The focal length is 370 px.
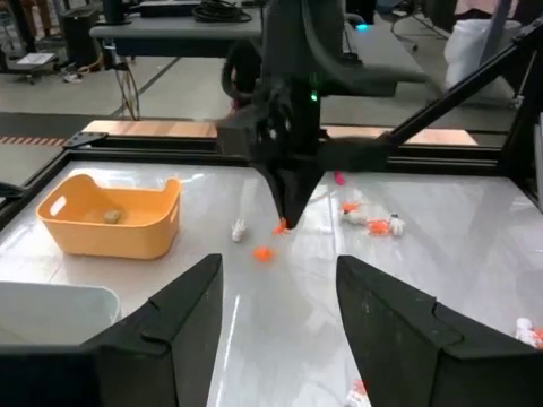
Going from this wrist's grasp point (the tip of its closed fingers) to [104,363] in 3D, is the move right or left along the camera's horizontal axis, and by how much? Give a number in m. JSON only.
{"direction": "left", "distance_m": 0.019}

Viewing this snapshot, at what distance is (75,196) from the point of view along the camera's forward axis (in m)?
0.452

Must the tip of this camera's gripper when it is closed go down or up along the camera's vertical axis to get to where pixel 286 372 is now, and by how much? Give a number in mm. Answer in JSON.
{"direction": "down", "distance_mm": 124}

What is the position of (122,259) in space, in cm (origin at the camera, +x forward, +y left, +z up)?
(41.7, 17.4, -6.6)

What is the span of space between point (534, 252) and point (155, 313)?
507 millimetres

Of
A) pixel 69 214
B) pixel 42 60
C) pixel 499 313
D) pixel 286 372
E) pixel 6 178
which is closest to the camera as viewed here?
pixel 286 372

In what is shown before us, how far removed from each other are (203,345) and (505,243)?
486mm

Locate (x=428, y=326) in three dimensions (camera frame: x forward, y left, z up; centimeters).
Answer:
(6.6, -2.8, -2.2)

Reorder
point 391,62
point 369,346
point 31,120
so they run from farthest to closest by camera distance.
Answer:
point 31,120
point 391,62
point 369,346

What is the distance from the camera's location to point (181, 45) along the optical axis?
2.800ft

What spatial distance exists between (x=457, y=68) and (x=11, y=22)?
4.607 meters

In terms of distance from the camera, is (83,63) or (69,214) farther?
(83,63)

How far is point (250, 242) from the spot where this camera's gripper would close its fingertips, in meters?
0.341

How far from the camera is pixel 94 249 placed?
0.405m

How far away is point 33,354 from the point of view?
0.033 meters

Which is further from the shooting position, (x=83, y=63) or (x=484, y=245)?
(x=83, y=63)

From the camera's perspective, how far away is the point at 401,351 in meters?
0.072

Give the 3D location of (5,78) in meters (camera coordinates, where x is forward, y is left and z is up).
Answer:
(3.654, 2.803, 1.317)

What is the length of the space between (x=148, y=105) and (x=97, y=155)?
259.0 centimetres

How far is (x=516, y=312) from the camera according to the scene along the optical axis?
374 mm

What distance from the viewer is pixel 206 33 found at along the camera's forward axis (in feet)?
2.742

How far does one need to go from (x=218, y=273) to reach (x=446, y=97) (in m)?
0.534

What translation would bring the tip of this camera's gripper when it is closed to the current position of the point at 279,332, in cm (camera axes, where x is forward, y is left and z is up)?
(23.4, -0.5, -10.2)

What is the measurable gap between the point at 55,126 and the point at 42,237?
9.031 feet

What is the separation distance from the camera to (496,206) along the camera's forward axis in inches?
20.76

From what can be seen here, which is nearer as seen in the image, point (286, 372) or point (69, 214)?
point (286, 372)

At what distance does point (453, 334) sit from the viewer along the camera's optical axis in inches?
2.51
